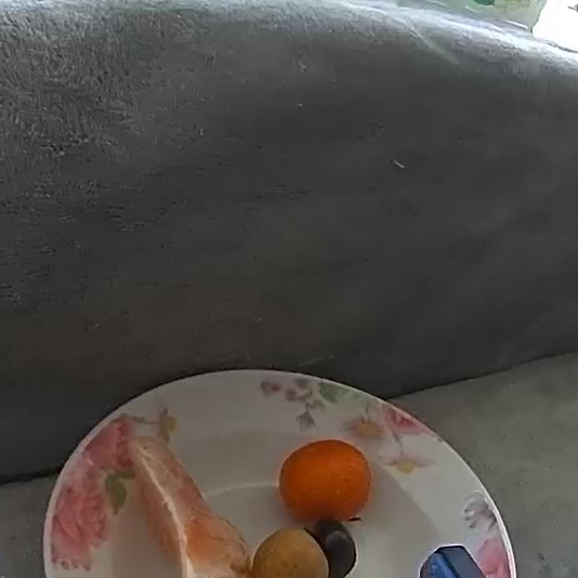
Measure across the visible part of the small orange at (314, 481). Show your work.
True size ≈ 3.7 cm
Edge pixels: (278, 481), (370, 481)
Size in pixels = 370 - 278 = 92 px
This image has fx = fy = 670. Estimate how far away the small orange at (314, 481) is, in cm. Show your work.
Distance = focal length · true size / size in pixels = 670 · 3.7 / 92 = 26.9 cm
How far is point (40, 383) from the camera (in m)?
0.247
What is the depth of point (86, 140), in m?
0.185
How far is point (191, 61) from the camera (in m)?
0.189
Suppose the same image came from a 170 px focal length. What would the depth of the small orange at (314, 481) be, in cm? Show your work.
Distance = focal length · true size / size in pixels = 170 · 3.7 / 92 = 6.8 cm
